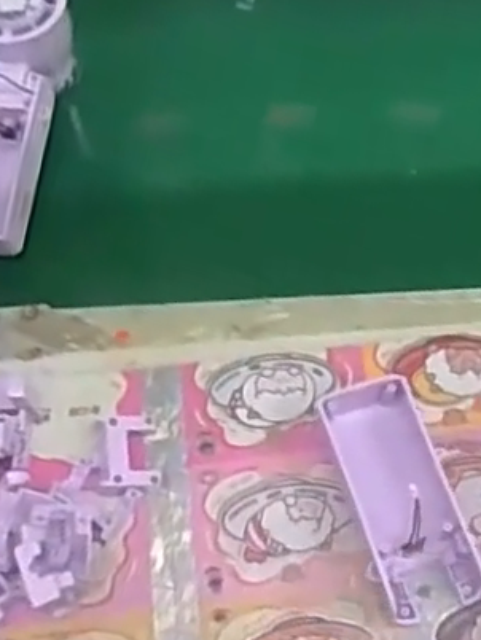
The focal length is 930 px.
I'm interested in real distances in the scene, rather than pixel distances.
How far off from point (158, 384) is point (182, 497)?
0.059 metres

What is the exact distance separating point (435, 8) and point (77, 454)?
0.355m

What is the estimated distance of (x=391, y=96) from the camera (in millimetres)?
566

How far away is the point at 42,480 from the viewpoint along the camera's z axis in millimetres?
442

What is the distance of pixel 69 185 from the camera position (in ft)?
1.829

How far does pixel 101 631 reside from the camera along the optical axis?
41.4cm

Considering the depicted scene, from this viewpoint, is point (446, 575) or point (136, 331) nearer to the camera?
point (446, 575)

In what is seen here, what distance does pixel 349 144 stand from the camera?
55.5 cm

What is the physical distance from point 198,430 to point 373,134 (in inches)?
8.51

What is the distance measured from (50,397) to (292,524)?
0.134 m

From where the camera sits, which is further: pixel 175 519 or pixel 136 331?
pixel 136 331

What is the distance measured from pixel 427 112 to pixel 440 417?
20.4 centimetres

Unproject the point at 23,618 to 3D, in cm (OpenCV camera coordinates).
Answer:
(-9.5, 13.2, 41.4)

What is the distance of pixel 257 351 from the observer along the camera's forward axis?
47.3cm

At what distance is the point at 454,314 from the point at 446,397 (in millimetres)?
47

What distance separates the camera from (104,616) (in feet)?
1.372

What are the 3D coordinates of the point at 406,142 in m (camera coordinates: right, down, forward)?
(0.099, -0.104, 0.552)

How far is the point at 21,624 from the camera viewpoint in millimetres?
414

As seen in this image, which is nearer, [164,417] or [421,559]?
[421,559]

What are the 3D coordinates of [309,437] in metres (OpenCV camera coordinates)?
(0.034, 0.057, 0.450)

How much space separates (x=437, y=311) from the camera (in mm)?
475
